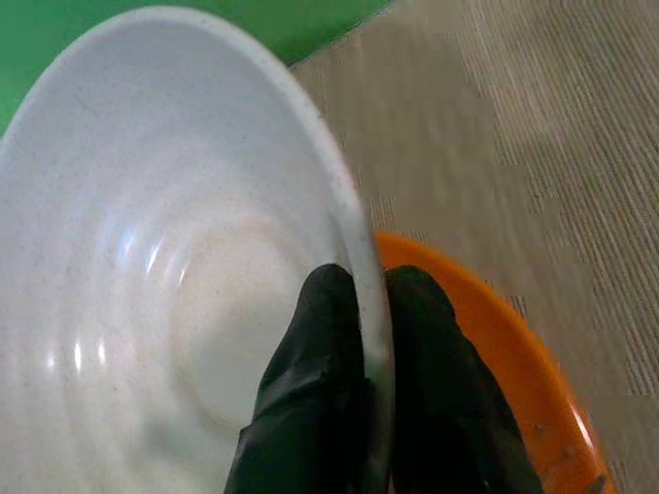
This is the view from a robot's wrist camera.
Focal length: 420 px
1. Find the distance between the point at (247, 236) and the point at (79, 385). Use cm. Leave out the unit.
8.9
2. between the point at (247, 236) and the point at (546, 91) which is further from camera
point at (546, 91)
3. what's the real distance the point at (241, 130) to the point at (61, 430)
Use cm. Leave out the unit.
12.5
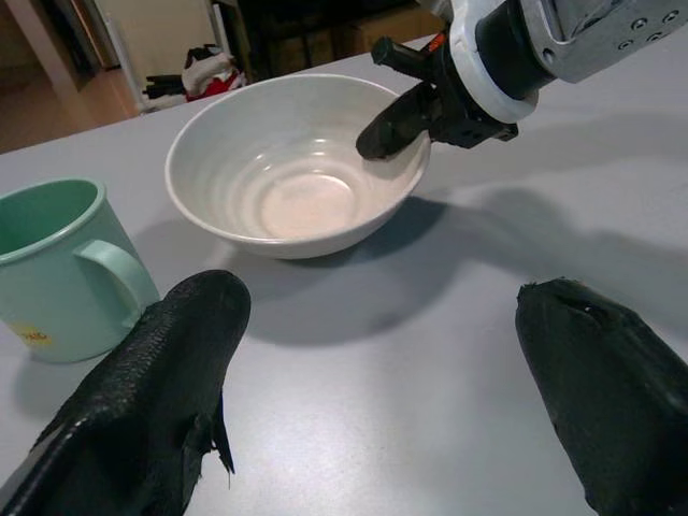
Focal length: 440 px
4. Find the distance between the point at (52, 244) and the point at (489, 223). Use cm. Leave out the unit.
25.8
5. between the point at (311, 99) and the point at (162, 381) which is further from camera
point at (311, 99)
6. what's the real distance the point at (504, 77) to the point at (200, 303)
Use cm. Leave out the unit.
19.6
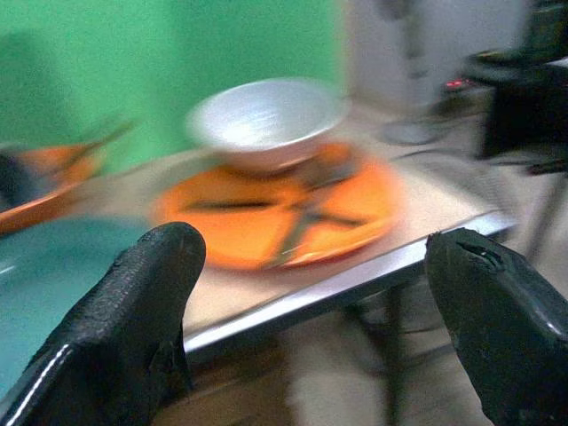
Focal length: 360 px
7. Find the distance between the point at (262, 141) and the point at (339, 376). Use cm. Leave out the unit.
71.2
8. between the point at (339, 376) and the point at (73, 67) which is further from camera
point at (339, 376)
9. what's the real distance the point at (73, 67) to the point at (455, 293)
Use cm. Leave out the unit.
46.9
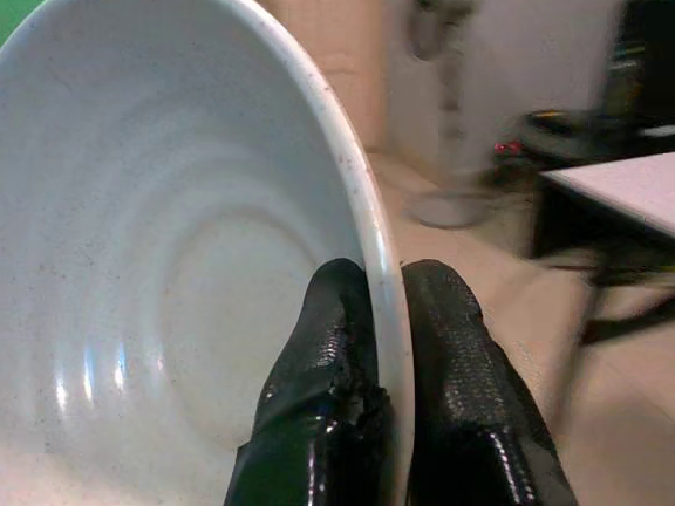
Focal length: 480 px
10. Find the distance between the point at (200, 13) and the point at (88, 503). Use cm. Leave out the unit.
13.1
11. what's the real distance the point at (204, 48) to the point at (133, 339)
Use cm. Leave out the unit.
8.9
